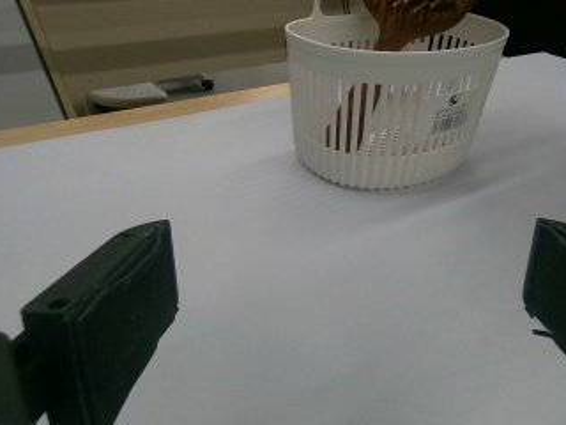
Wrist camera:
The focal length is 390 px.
Prompt: Which sits closer to the camera, the point at <184, 45> or the point at <382, 213>, in this frame?
Response: the point at <382, 213>

Prompt: I'd like to know the distance between the point at <382, 213> and the point at <457, 309>. (Unit: m) Round it.
Response: approximately 0.09 metres

Prompt: depth of the point at <457, 309>
(Unit: m) Round it.
Response: approximately 0.20 metres

Prompt: Which is nearest the camera out of the point at <299, 342> and the point at <133, 48>?
Response: the point at <299, 342>

Prompt: Camera-to-point at <390, 303> range (m)? Round it.
Response: approximately 0.20 metres

